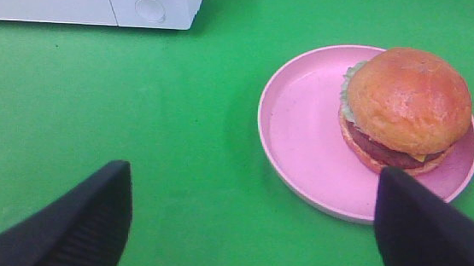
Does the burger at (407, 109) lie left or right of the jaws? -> Confirmed: right.
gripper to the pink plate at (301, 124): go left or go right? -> From what I can see, right.
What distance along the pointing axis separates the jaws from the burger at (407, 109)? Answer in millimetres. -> 208 mm ahead.
